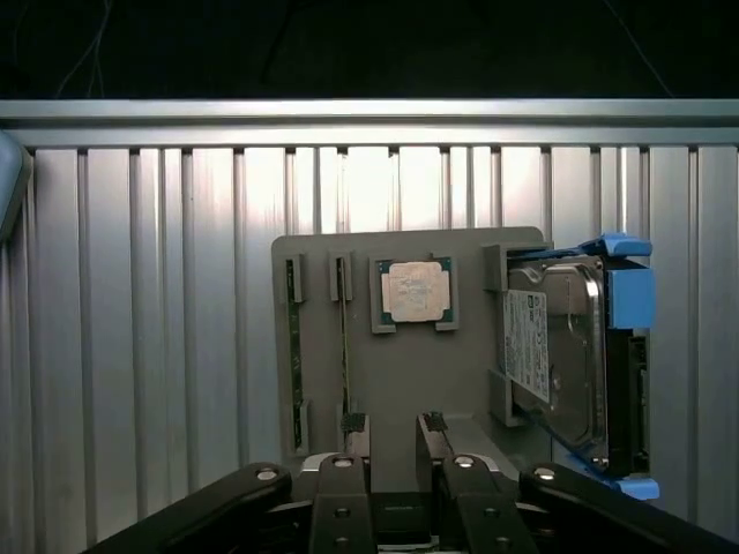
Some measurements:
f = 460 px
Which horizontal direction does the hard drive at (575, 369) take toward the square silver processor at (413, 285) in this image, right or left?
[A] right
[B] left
[B]

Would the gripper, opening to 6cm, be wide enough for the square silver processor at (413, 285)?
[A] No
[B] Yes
[B]

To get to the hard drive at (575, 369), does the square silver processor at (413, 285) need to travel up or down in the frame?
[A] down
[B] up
[A]

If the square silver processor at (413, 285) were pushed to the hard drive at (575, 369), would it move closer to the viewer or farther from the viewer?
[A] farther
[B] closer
[B]

